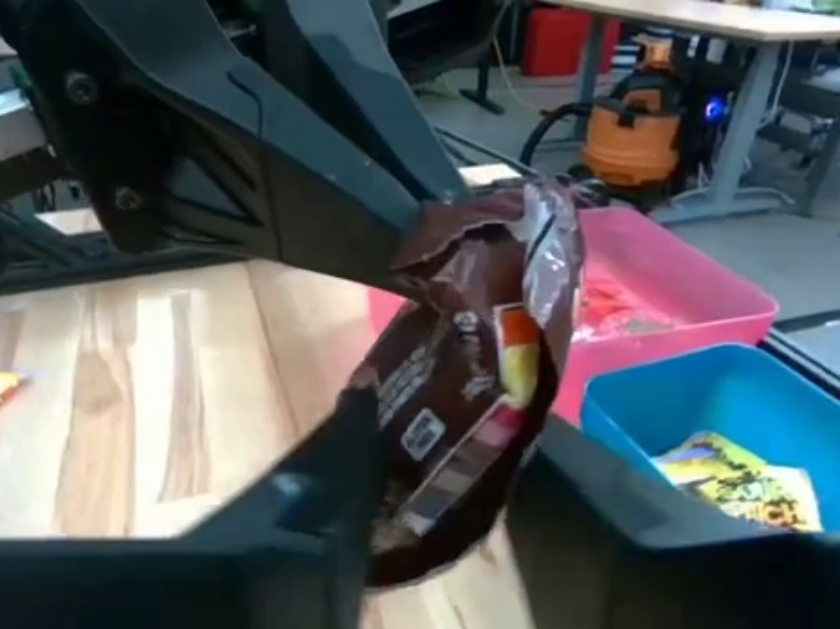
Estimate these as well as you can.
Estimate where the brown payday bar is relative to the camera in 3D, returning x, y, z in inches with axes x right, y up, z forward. 0.4, -0.2, 3.3
